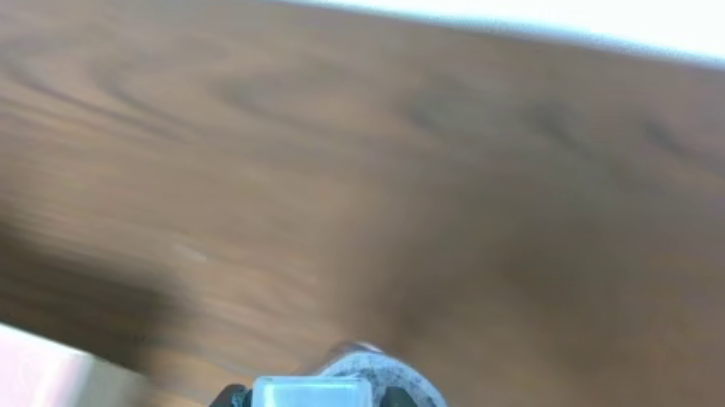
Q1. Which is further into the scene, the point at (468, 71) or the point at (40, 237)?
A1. The point at (468, 71)

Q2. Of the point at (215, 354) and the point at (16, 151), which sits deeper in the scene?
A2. The point at (16, 151)

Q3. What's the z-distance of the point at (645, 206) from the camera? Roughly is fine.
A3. ~396 millimetres

